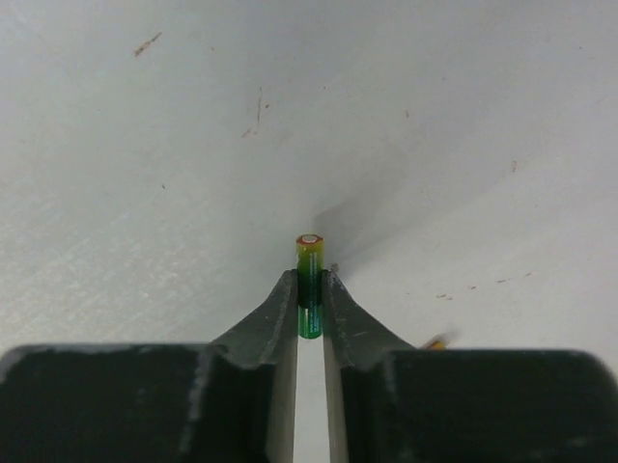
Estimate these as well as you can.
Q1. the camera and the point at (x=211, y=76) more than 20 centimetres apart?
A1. No

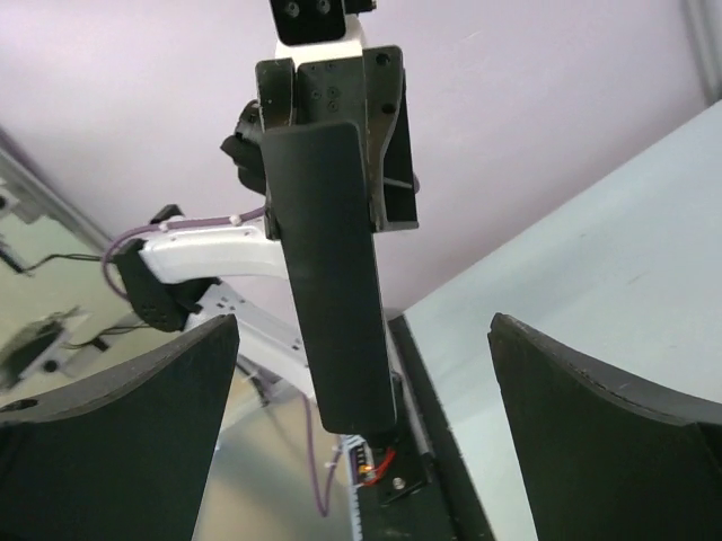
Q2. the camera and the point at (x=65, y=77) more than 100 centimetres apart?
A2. No

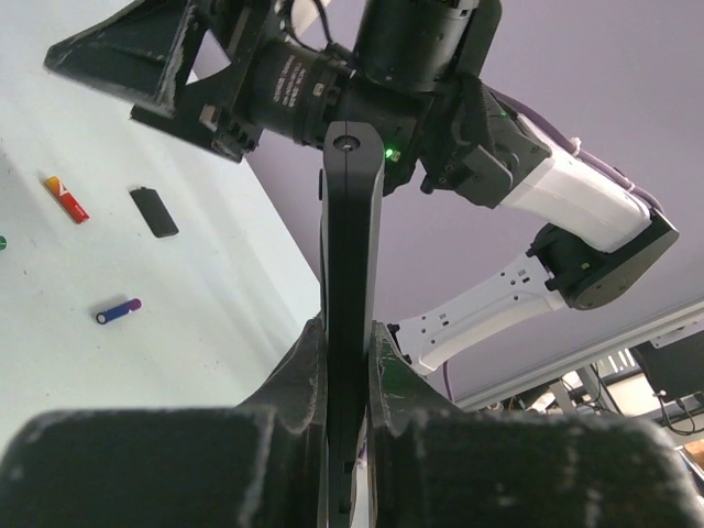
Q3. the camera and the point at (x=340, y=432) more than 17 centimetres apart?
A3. No

